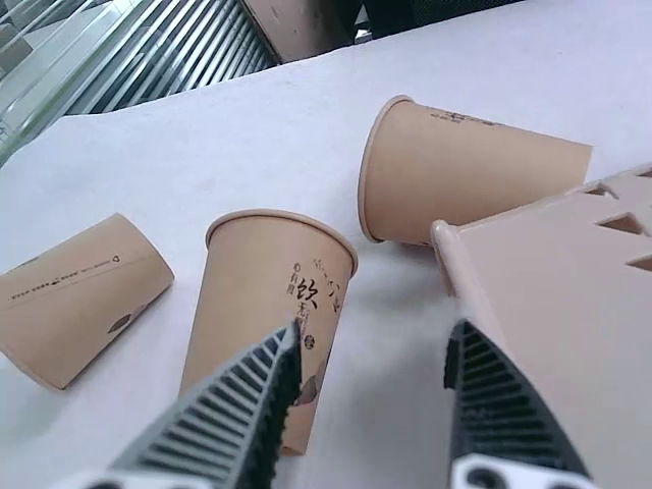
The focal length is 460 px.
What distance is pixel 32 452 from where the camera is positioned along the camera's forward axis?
0.258 metres

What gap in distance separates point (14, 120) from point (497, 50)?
621 mm

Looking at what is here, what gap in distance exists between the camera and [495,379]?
93mm

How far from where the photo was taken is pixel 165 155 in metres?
0.441

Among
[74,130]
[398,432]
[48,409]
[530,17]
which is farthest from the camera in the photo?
[74,130]

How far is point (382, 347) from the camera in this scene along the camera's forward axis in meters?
0.224

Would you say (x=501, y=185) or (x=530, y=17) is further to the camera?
(x=530, y=17)

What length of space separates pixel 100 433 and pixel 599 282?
250 millimetres

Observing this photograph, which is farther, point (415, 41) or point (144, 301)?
point (415, 41)

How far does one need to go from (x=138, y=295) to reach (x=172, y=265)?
53 millimetres

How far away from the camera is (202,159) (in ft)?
1.361

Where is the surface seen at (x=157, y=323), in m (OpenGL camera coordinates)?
(-0.106, -0.048, -0.288)

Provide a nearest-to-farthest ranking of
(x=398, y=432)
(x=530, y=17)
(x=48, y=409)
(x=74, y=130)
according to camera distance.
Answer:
(x=398, y=432) < (x=48, y=409) < (x=530, y=17) < (x=74, y=130)

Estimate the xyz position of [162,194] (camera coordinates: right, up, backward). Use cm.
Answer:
(-14.2, 4.6, -39.8)

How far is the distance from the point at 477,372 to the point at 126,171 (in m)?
0.427

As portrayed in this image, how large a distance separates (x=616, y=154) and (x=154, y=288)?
0.938 feet

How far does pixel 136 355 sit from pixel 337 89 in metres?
0.279

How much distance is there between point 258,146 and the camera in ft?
1.299

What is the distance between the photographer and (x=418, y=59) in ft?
1.327

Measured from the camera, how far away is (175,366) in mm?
263

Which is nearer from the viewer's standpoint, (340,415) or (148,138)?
(340,415)

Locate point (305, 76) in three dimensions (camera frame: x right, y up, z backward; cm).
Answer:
(-2.1, 16.7, -45.4)

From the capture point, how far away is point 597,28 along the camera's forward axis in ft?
1.116
